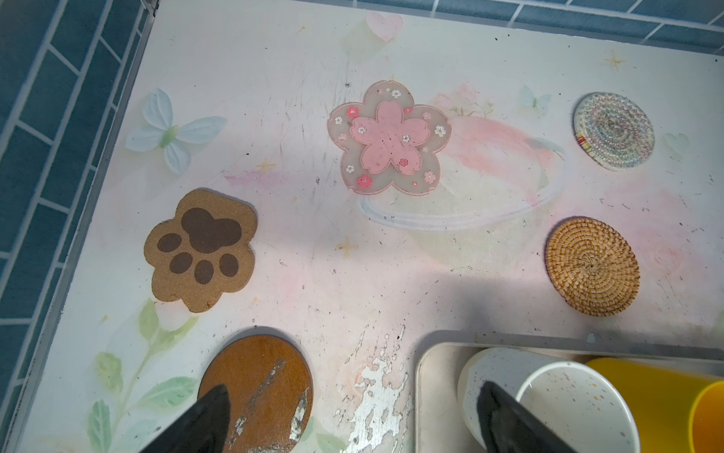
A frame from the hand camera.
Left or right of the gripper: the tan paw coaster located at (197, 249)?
Left.
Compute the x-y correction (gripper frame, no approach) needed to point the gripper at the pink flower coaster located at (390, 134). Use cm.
Right by 4.6 centimeters, up by 5.4 centimeters.
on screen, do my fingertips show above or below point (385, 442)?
Above.
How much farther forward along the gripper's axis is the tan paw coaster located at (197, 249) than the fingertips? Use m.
0.181 meters.
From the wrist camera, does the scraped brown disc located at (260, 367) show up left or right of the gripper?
Left.
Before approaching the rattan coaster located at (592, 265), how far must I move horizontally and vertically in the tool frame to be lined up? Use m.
Right by 0.276 meters, down by 0.069 meters.
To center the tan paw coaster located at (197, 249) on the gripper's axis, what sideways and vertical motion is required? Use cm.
Left by 17.2 centimeters, down by 4.6 centimeters.
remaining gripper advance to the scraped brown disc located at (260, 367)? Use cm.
10.8 centimeters.
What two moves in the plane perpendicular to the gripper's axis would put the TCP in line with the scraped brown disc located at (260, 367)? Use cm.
Left by 9.3 centimeters, down by 13.0 centimeters.
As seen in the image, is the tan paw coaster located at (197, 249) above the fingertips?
Yes.
